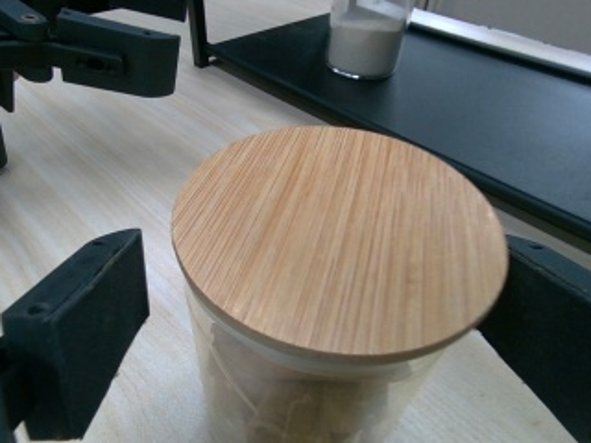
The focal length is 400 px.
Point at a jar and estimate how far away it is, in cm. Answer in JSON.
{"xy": [368, 23], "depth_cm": 31.8}
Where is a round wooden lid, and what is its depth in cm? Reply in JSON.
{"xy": [340, 239], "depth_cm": 9.8}
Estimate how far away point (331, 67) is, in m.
0.375
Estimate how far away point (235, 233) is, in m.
0.098
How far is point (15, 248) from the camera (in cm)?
21.3
